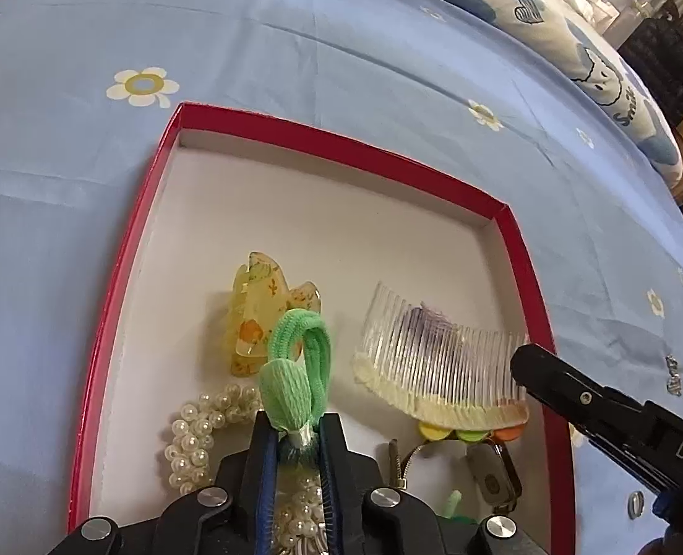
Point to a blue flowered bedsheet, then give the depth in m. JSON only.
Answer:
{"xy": [4, 229], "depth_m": 0.122}

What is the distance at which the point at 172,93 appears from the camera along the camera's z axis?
203 mm

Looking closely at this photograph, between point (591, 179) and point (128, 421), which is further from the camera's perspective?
point (591, 179)

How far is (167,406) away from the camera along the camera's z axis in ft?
0.397

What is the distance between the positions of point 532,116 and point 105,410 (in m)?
0.545

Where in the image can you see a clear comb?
(431, 365)

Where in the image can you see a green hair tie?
[297, 365]

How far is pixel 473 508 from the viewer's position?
148mm

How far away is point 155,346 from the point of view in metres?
0.130

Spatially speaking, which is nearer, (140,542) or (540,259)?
(140,542)

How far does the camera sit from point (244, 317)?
12.7 cm

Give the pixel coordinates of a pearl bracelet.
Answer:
[195, 439]

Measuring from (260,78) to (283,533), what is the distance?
267 mm

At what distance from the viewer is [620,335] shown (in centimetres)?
29.1

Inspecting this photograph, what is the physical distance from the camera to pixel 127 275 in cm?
12.8

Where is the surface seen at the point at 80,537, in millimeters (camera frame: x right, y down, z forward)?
(-51, 51, 49)

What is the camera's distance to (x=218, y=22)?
0.873 feet

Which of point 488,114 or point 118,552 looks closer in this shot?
point 118,552

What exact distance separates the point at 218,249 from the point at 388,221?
0.322 feet

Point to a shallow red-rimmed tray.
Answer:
(128, 292)

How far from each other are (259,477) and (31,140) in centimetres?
20.7

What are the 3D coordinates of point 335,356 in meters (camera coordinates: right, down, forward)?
(-0.002, 0.034, 0.161)
